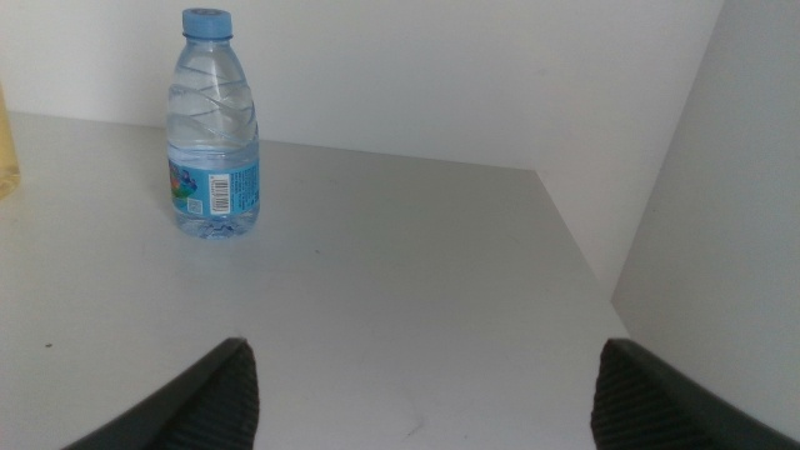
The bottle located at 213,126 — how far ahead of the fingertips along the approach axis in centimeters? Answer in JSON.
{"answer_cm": 30.3}

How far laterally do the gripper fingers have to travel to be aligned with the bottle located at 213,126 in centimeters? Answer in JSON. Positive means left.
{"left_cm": 14.1}

